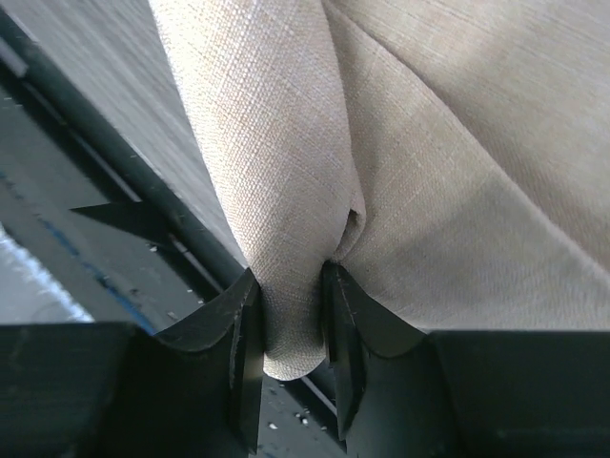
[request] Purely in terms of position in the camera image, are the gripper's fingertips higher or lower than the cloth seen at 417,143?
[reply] Lower
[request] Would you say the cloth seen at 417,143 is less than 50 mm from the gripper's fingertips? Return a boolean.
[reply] False
